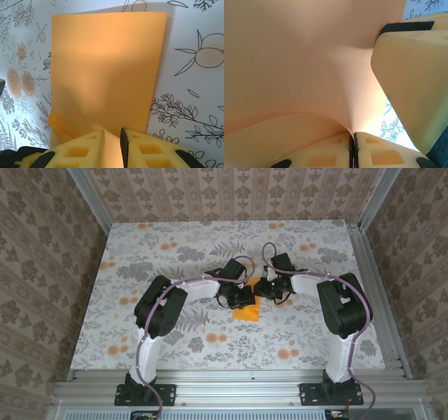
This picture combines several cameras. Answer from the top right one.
### distance camera the sheet at [294, 34]
Tell me briefly.
Its depth is about 5.8 cm.

### Estimate how far the sheet at [294, 34] lies from the spot at pixel [379, 107] in the physical scene. Tell me briefly.
Best guess: 6.7 cm.

### Could you check if the spot at pixel [394, 79] is closer to the camera than 10 cm? Write 1 for yes and 0 for no.
1

### From where this photo was taken, how far away is the spot at pixel [328, 115]? Tell me briefly.
Approximately 8.1 cm.

### How far into the scene is the spot at pixel [308, 88], counting from the camera? Tell me briefly.
6.9 cm.

### Tell me if the spot at pixel [306, 38] is nearer to the camera than 3 cm. Write 1 for yes and 0 for no.
0

### Could you check if the spot at pixel [320, 103] is closer to the camera than 10 cm? Write 1 for yes and 0 for no.
1

